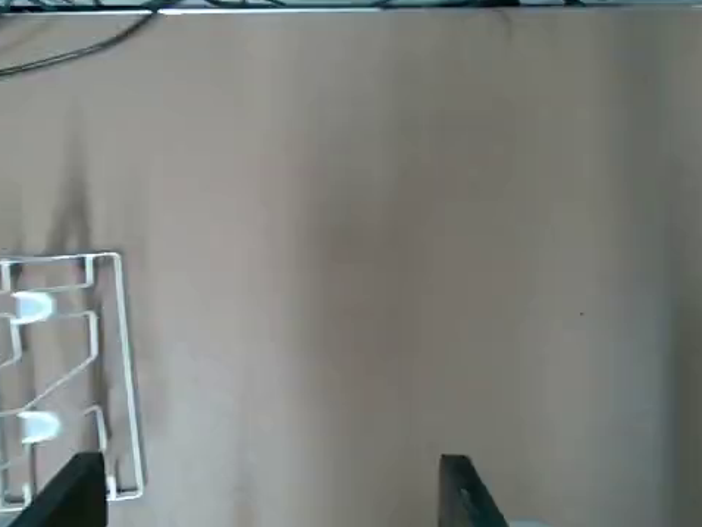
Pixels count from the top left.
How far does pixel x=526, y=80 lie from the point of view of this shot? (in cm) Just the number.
57.0
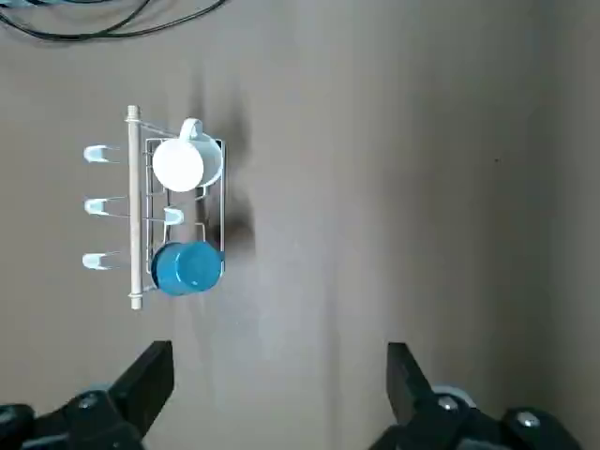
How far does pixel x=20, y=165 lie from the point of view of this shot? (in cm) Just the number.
63.6
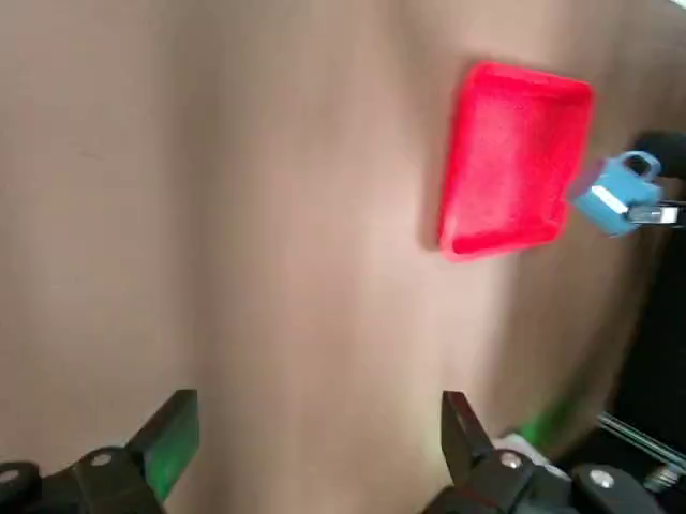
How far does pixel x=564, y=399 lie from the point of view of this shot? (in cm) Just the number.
111.8
